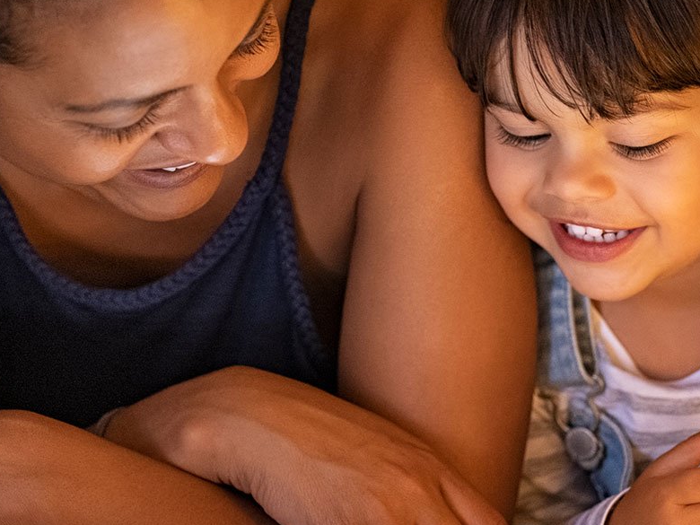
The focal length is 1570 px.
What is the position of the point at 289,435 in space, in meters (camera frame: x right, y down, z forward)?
(-0.04, 0.12, 1.05)

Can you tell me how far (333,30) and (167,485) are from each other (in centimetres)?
39

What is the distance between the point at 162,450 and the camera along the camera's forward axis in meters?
1.09

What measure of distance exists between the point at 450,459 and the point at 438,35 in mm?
310

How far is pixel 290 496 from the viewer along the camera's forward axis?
1.03 meters

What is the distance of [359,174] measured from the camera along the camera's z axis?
3.81ft

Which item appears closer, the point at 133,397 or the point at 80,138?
the point at 80,138

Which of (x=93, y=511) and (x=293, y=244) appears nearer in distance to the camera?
(x=93, y=511)

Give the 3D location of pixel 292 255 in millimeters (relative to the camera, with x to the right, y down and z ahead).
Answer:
(-45, -5, 1209)

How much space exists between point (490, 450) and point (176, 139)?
0.33 m

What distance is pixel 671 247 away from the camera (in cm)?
114

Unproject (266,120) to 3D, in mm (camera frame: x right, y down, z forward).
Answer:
(-64, -109, 1207)

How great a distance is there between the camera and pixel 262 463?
1049 millimetres

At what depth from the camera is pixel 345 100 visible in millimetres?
1181

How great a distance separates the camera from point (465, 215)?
1124mm

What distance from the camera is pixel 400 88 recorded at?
1136 mm

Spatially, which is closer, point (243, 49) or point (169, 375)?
point (243, 49)

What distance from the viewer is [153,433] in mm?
1097

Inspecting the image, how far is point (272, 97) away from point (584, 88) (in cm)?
25

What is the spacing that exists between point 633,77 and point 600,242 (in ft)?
0.44

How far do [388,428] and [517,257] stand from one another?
0.17 meters
